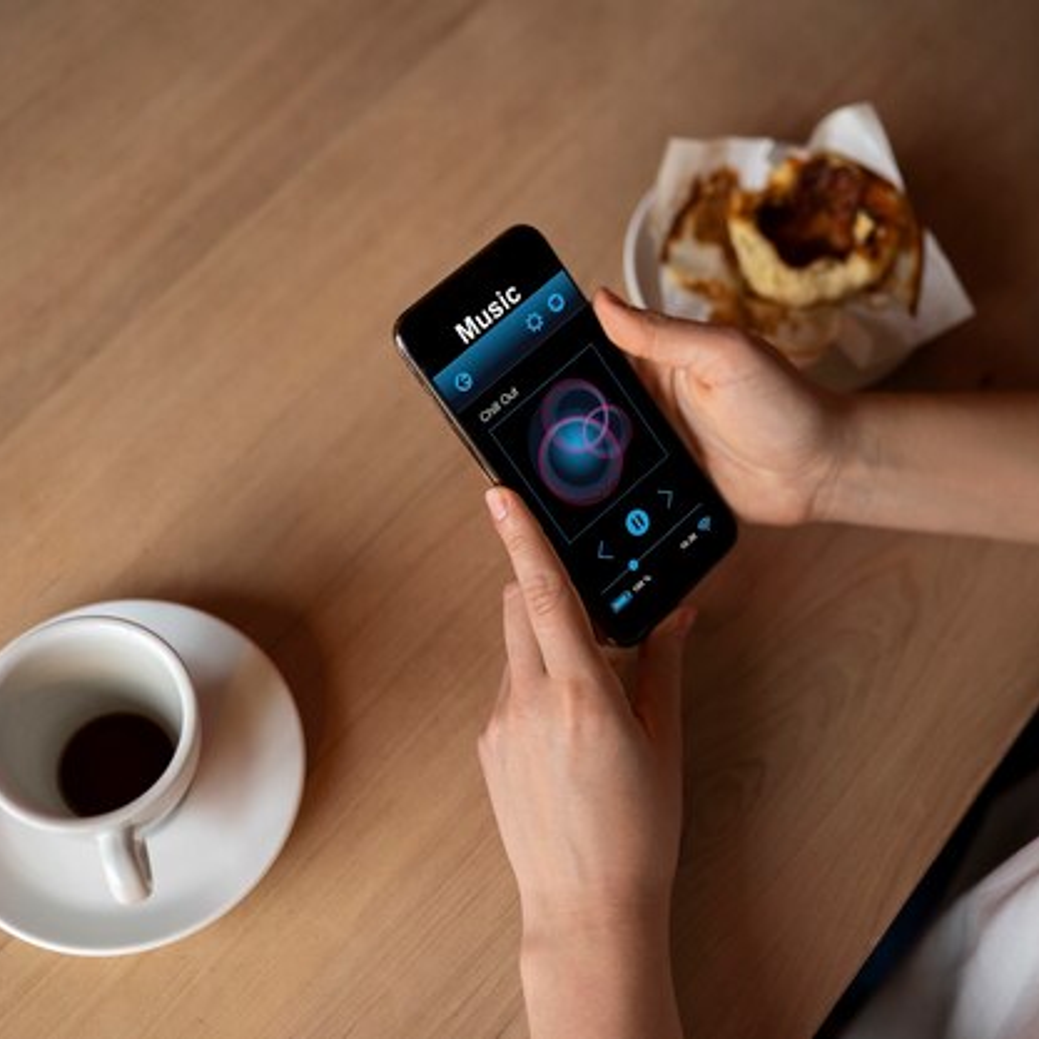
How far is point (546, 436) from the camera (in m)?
0.599
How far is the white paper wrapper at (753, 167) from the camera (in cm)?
70.1
